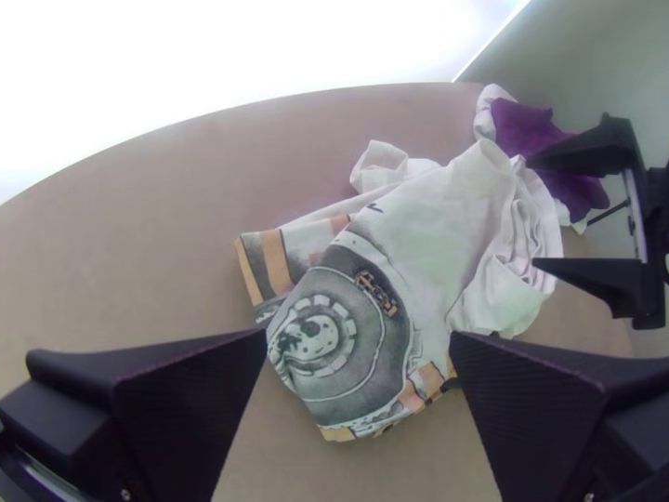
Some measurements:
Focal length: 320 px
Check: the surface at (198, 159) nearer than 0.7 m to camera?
yes
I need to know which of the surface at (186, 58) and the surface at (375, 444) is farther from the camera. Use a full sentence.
In this photo, of the surface at (186, 58) and the surface at (375, 444), the more distant one is the surface at (186, 58).
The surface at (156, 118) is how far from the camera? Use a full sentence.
The range from the camera to the surface at (156, 118) is 0.513 m.
